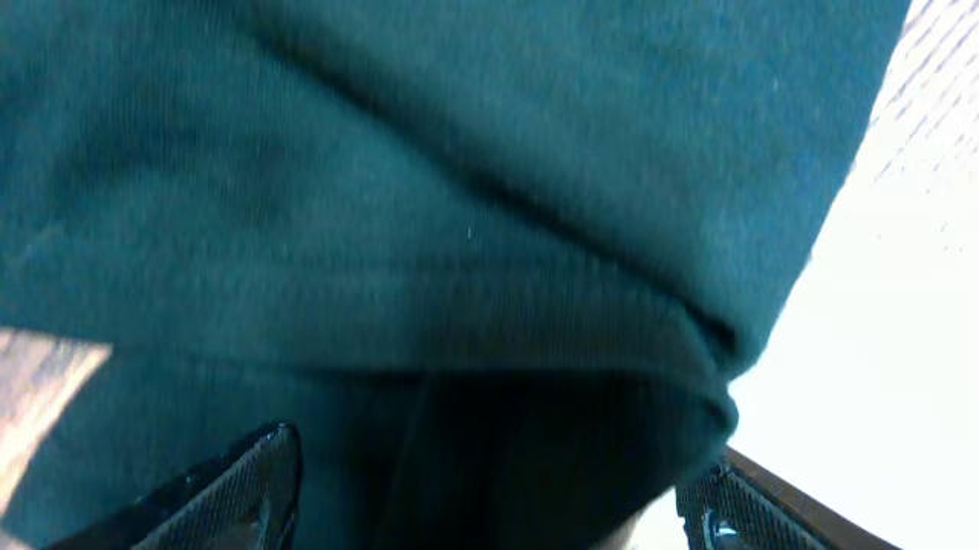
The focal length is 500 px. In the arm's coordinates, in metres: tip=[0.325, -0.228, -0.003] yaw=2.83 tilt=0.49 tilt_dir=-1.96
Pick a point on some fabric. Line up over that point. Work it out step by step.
Fabric: pixel (478, 199)
Where the gripper would land: (486, 451)
Gap right in the picture ~ -0.003 m
Gap up in the picture ~ 0.048 m
Picture right, in the arm's axes = (cos(yaw), sin(yaw)) = (cos(2.83), sin(2.83)) = (-0.952, 0.307)
Picture up, in the arm's axes = (-sin(yaw), cos(yaw)) = (-0.307, -0.952)
Move = gap right * picture right + gap up * picture up = -0.003 * (-0.952, 0.307) + 0.048 * (-0.307, -0.952) = (-0.012, -0.047) m
Goal = tip + move = (0.325, -0.228) + (-0.012, -0.047) = (0.313, -0.275) m
Distance to move = sqrt((-0.012)**2 + (-0.047)**2) = 0.049 m
Already lined up (within 0.02 m)? 0.049 >= 0.02, so no
